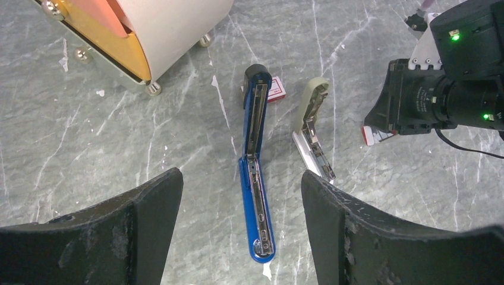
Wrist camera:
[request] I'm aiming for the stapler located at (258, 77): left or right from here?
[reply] Right
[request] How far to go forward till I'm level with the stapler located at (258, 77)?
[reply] 148 millimetres
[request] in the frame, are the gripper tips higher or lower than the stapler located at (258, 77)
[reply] Lower
